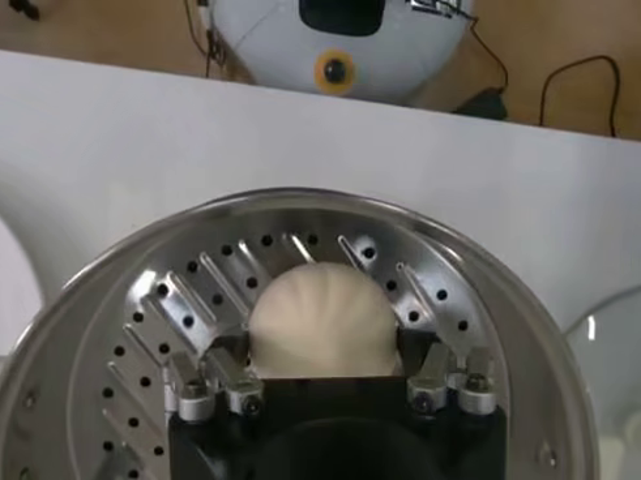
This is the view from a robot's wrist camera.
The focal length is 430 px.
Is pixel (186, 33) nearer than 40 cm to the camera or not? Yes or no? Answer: no
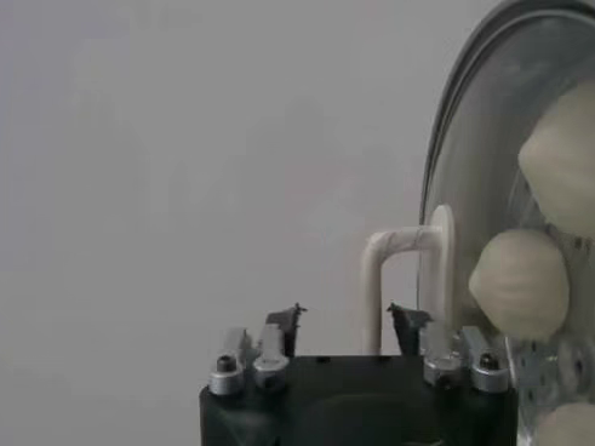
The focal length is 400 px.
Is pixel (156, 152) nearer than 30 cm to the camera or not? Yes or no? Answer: no
